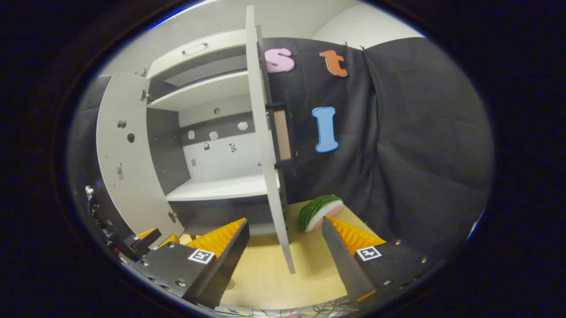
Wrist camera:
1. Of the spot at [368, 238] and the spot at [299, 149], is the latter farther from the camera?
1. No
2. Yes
2
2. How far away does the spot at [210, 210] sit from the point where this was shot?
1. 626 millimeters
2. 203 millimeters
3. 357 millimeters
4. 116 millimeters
1
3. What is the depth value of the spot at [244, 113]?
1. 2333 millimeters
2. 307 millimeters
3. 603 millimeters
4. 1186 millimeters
3
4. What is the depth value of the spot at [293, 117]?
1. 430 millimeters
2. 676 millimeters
2
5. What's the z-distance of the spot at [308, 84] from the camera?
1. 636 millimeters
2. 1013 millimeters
1
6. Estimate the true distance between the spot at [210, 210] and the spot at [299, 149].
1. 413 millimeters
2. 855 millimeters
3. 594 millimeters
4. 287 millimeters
3
